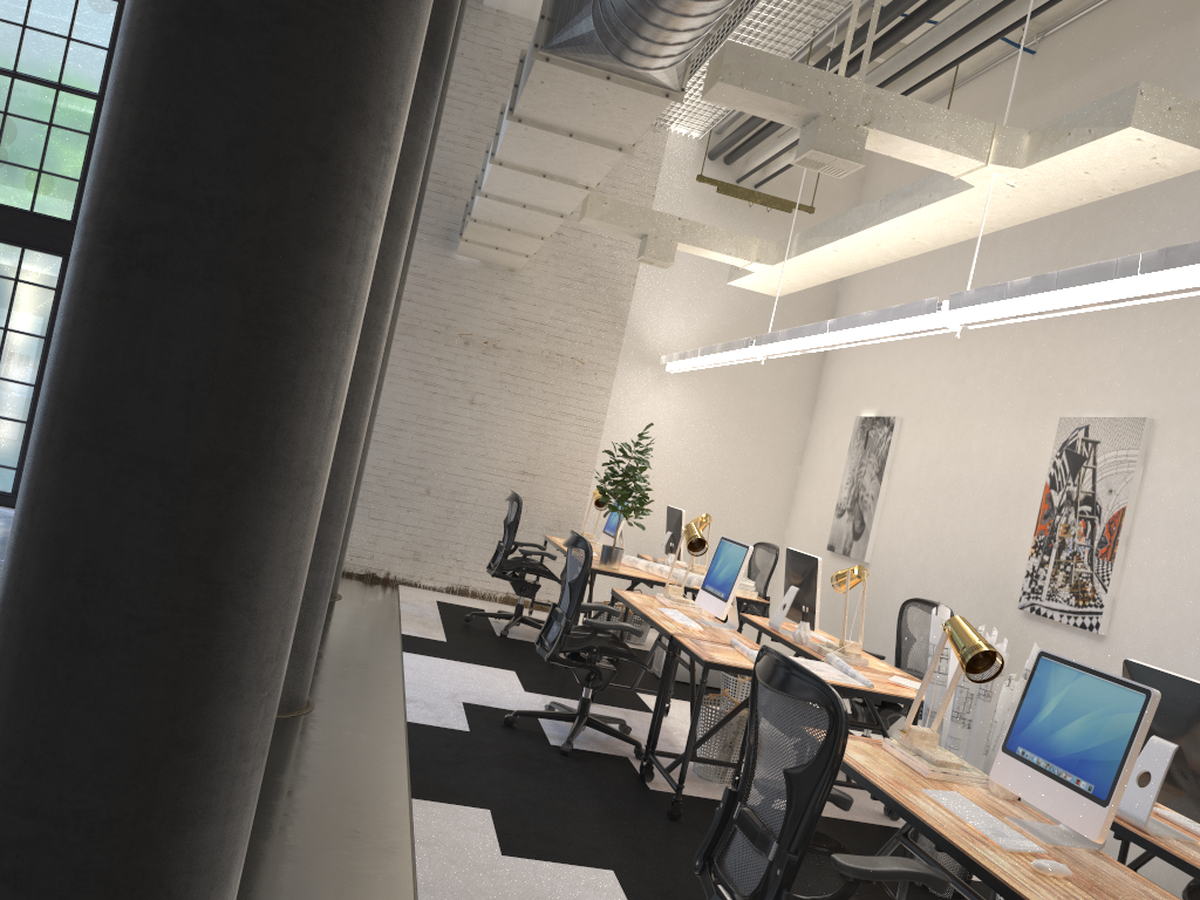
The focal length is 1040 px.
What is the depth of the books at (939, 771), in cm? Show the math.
Opposite edges: (882, 746), (987, 781)
Real span ≈ 36.4 cm
Span in the image = √((987 - 882)² + (781 - 746)²) = 111 px
Distance from the camera = focal length · real span / span in the image = 1040 · 36.4 / 111 = 341.0 cm
